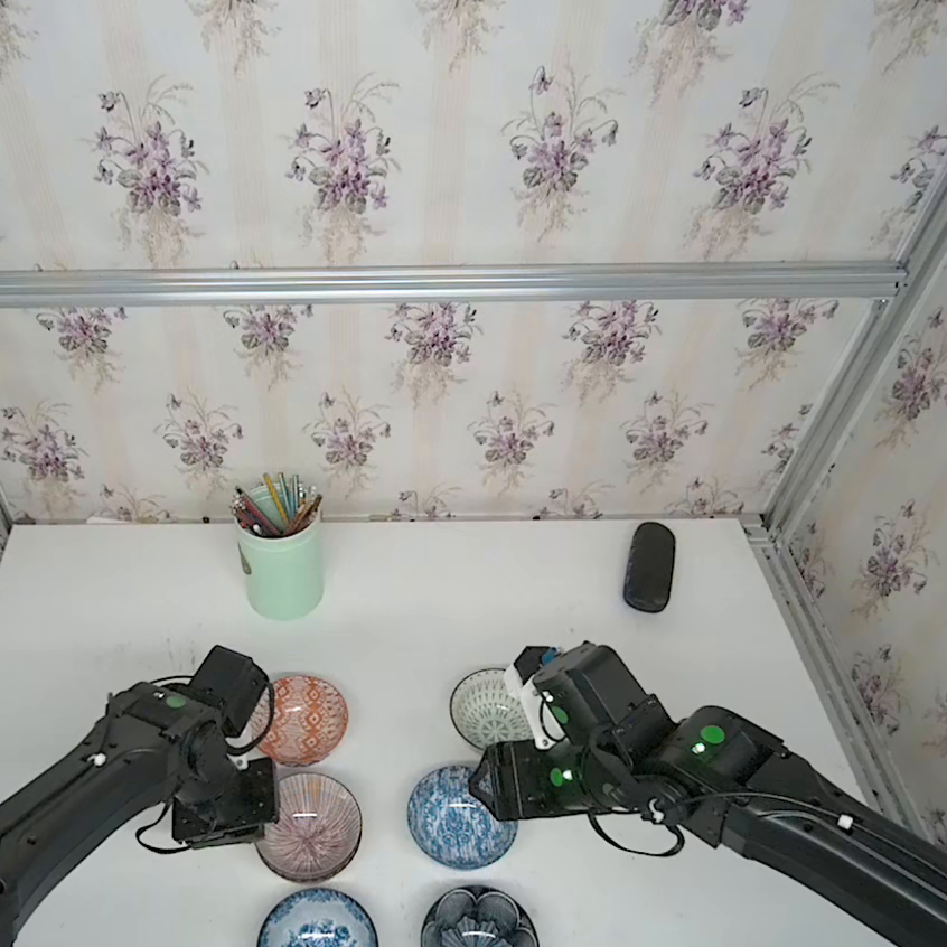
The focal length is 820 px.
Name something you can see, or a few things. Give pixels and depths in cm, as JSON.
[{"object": "dark navy flower bowl", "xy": [478, 944], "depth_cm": 83.1}, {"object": "pink striped bowl", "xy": [313, 837], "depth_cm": 89.1}, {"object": "red patterned bowl", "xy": [311, 721], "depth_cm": 99.5}, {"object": "colourful straws bundle", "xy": [293, 504], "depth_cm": 106.4}, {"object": "black oblong case", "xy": [648, 561], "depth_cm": 118.3}]
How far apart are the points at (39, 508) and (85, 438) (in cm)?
16.2
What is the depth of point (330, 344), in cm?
106.6
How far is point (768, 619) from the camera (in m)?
1.127
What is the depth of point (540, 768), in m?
0.686
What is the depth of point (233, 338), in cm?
105.6
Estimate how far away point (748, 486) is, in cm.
123.6
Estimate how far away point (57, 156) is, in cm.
88.5
